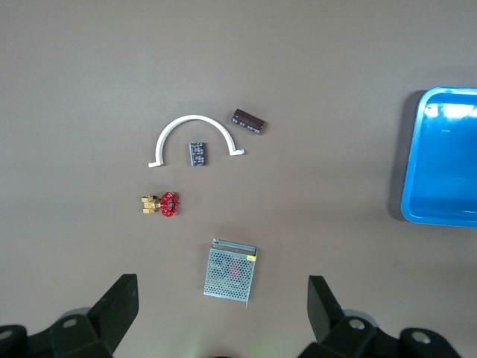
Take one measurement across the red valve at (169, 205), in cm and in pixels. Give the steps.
True span ≈ 5.1 cm
Edge pixels: (169, 192), (169, 216)
Span in pixels = 216 - 192 = 24 px
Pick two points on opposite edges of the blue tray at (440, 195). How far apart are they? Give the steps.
True span ≈ 26.2 cm
Edge pixels: (439, 87), (439, 224)
Span in pixels = 224 - 87 = 137 px
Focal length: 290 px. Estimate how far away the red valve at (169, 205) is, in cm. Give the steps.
Depth = focal length × true span / span in pixels = 290 × 5.1 / 24 = 61.6 cm
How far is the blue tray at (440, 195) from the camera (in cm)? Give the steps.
Depth = focal length × true span / span in pixels = 290 × 26.2 / 137 = 55.5 cm
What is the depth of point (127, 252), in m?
0.664
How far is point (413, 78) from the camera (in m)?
0.556
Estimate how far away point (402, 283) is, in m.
0.632
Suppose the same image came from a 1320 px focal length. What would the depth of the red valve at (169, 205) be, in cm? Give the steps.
Depth = focal length × true span / span in pixels = 1320 × 5.1 / 24 = 280.5 cm
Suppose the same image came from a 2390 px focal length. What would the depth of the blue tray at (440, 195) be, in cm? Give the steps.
Depth = focal length × true span / span in pixels = 2390 × 26.2 / 137 = 457.1 cm
